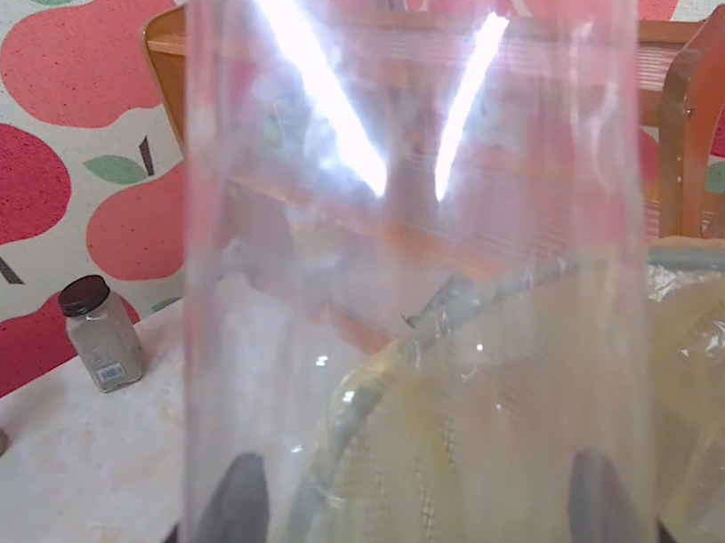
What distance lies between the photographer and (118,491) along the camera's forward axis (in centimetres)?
56.9

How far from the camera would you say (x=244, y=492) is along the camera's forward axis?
0.311ft

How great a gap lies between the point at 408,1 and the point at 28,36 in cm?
64.9

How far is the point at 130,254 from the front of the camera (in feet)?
2.498

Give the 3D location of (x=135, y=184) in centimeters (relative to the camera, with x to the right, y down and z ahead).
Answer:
(-26.6, -10.3, 72.7)

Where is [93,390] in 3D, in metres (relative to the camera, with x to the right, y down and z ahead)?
(-0.271, 0.105, 0.670)

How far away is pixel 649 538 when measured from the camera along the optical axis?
78mm

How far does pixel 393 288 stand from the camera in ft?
0.257

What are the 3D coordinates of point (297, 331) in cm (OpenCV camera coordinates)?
(-0.8, 0.6, 7.7)

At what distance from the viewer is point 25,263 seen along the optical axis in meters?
0.703

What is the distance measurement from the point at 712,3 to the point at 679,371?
36.7cm

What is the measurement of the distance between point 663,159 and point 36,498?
0.573 m

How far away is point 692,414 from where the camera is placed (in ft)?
0.738

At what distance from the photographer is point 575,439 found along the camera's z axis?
0.068 meters

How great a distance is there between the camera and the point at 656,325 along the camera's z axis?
0.721 feet
